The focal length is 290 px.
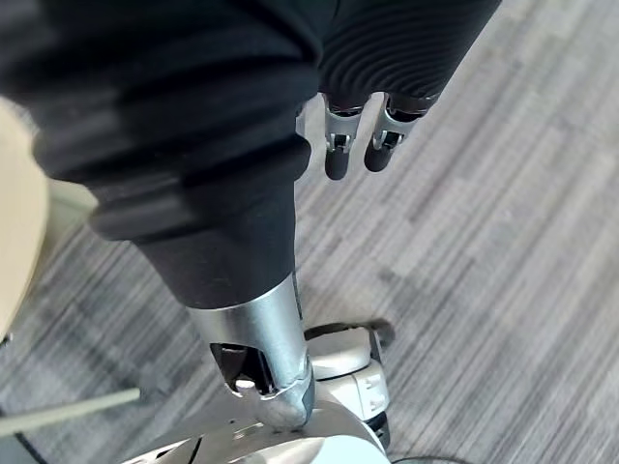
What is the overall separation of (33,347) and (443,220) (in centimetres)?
94.7

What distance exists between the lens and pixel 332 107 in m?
0.115

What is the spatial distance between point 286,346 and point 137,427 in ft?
2.319

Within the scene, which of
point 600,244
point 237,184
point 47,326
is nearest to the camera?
point 237,184

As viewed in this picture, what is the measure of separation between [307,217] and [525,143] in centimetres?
47.0

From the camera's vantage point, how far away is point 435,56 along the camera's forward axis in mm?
75

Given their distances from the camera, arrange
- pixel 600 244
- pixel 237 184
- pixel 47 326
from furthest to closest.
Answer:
pixel 47 326
pixel 600 244
pixel 237 184

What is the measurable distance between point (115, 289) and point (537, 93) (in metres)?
1.009

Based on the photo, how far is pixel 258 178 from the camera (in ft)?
0.163

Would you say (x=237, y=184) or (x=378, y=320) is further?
(x=378, y=320)

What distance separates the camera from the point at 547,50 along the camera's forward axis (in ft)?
2.051

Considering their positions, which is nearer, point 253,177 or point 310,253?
point 253,177

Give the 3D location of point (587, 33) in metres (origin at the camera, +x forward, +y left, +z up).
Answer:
(0.620, -0.626, 0.462)

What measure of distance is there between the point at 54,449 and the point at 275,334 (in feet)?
2.841

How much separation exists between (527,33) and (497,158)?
31.4 centimetres

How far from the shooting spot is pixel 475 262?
22.29 inches

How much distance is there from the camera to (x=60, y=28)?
4.1 centimetres

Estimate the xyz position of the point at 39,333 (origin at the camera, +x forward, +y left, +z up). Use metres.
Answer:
(0.662, 0.608, -0.210)

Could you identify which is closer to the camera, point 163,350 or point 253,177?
point 253,177

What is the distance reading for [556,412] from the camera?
1.651 feet

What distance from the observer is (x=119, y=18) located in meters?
0.034

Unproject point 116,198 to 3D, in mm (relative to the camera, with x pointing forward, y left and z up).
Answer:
(42, 27, 6)

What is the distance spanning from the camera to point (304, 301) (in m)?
0.599
